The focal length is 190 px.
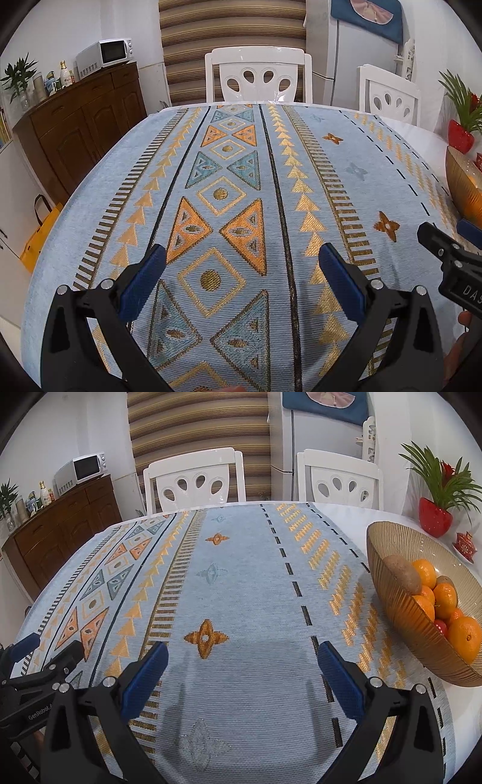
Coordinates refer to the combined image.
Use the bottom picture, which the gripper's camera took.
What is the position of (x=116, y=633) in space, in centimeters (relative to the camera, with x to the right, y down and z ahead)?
(-14.8, 5.0, 18.0)

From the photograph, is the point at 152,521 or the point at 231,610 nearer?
the point at 231,610

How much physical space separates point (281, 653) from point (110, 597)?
0.246m

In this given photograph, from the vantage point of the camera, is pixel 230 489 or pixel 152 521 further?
pixel 230 489

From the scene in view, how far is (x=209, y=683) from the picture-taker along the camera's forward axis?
0.141 meters

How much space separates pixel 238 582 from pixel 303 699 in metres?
0.154

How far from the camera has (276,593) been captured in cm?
21.3

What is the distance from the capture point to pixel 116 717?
0.042 meters

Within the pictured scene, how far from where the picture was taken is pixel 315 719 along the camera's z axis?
110 mm

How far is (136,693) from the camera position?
0.216 ft

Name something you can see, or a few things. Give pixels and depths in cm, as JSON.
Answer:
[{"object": "tablecloth", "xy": [241, 588], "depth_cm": 22.3}, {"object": "fruit bowl", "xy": [400, 615], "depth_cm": 10.6}]

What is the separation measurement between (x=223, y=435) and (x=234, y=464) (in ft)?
3.697

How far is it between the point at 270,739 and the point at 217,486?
0.696 m

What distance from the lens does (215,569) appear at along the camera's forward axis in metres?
0.255

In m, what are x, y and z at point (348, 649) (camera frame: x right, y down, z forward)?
(0.103, 0.055, 0.151)

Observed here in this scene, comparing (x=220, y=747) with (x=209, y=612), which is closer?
(x=220, y=747)

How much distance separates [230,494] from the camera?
1.581 m

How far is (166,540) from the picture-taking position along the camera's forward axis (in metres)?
0.340
